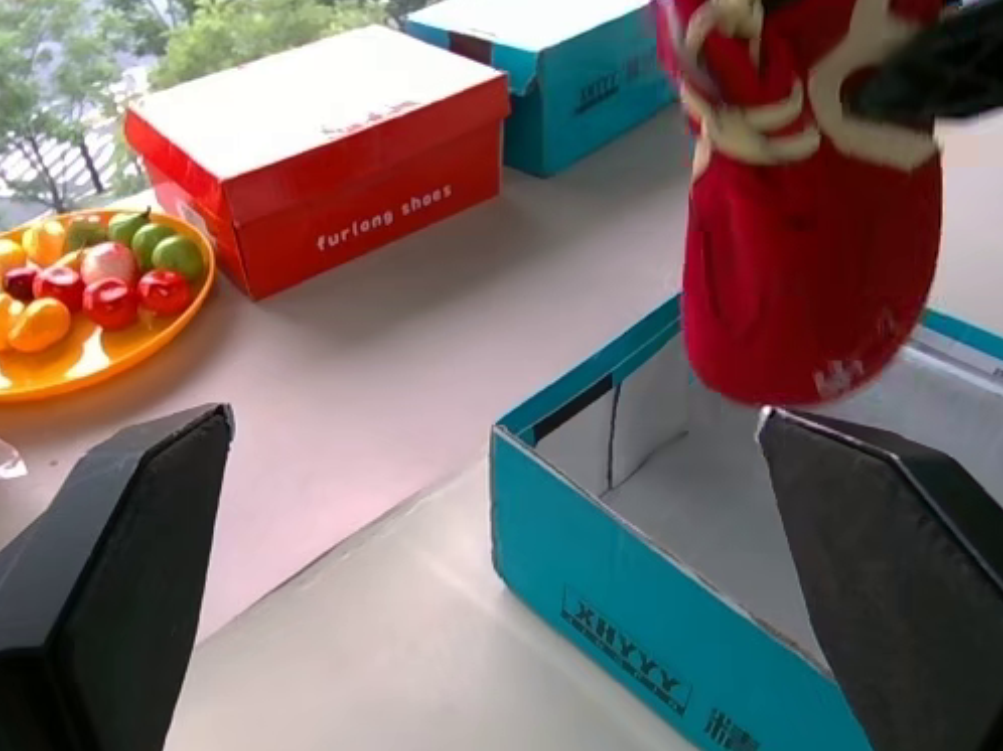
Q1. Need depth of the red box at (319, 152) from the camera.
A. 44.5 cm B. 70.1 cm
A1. A. 44.5 cm

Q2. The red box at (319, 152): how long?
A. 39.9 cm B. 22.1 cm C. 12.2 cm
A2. B. 22.1 cm

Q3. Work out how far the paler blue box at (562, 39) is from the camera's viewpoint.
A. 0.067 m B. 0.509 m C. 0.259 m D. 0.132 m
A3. B. 0.509 m

